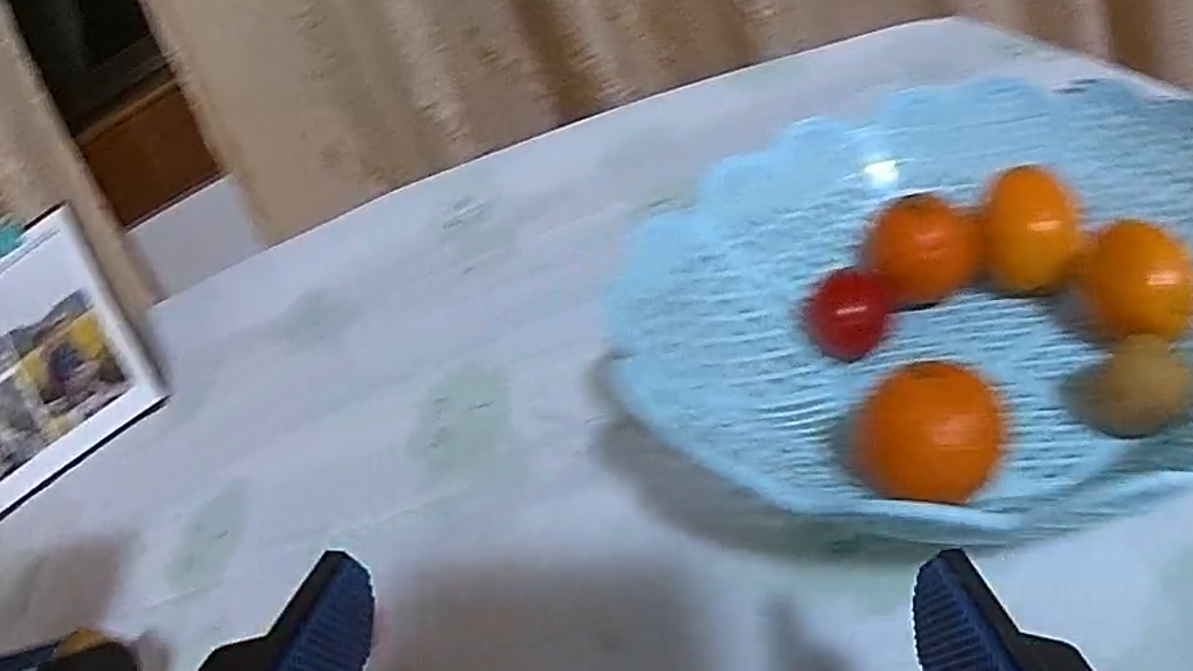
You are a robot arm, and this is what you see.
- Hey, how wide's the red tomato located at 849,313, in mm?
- About 30 millimeters, judging by the image.
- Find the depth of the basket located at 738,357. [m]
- The camera is 0.249 meters from the basket located at 738,357.
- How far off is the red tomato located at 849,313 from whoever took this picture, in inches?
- It's roughly 9.8 inches from the lens.
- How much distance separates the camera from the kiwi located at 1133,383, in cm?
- Somewhere near 18.0 centimeters.
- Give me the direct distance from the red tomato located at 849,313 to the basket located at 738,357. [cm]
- roughly 3.8 centimeters
